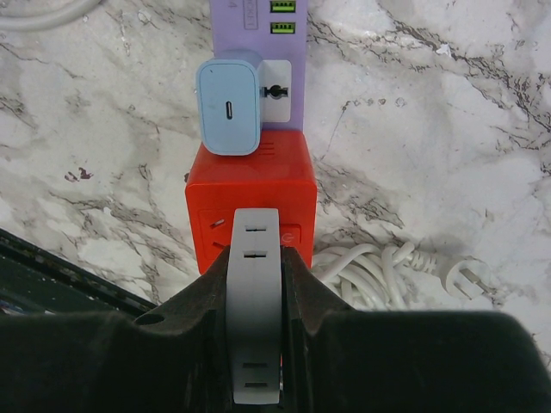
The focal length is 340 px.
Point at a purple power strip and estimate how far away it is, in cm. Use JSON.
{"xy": [242, 21], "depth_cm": 16.9}
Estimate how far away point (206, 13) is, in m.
0.194
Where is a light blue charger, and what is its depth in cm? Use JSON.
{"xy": [228, 79], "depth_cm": 14.4}
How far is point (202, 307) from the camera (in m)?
0.080
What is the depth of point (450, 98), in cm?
21.7
